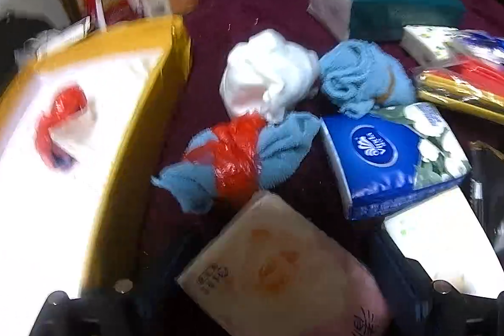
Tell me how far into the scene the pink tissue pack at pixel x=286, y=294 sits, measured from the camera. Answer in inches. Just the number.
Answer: 3.4
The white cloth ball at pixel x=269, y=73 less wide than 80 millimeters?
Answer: yes
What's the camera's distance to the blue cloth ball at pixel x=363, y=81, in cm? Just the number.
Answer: 12.5
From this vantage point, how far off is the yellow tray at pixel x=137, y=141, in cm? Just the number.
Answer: 12.2
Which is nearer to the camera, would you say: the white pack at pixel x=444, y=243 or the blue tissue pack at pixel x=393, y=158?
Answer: white pack
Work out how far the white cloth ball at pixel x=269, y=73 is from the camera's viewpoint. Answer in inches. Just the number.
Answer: 4.5
